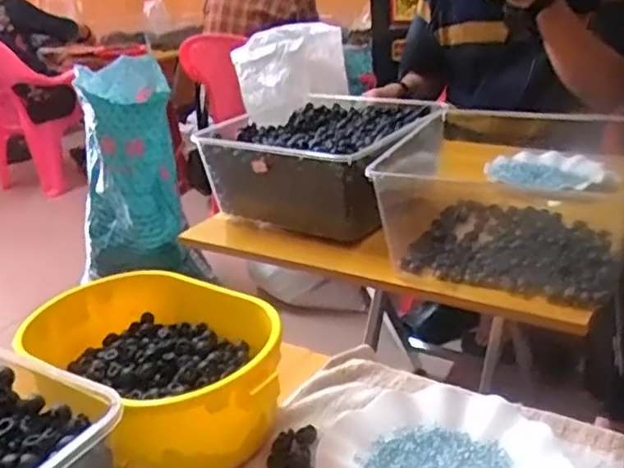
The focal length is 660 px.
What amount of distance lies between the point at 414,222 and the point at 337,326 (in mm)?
771

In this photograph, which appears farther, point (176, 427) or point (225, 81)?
point (225, 81)

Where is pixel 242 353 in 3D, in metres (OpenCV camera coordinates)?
(-0.062, 0.106, 0.583)

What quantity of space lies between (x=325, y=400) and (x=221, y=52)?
1.600m

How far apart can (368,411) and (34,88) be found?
2.428 metres

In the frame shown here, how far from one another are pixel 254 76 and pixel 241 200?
676 mm

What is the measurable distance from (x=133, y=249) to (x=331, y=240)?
977 millimetres

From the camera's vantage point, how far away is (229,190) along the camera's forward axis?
100.4 cm

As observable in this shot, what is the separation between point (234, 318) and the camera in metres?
0.606

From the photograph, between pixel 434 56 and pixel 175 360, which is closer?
pixel 175 360

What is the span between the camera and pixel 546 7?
1141mm

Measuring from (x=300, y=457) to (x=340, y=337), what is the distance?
125.0 cm

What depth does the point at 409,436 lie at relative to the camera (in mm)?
539

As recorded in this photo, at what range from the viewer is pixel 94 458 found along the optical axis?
1.306 ft

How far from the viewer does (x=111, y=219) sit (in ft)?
5.654

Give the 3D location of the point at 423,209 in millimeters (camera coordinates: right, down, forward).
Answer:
(176, -38, 1041)

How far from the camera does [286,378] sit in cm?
67.3

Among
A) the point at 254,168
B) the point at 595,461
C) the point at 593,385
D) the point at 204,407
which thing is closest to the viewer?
the point at 204,407

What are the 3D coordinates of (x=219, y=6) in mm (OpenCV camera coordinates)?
(-293, -719, 2081)

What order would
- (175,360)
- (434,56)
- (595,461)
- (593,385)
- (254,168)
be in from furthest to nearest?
(434,56)
(593,385)
(254,168)
(175,360)
(595,461)

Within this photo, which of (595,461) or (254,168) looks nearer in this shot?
(595,461)

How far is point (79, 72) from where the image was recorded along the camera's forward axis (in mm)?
1676

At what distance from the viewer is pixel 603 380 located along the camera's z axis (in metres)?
1.330
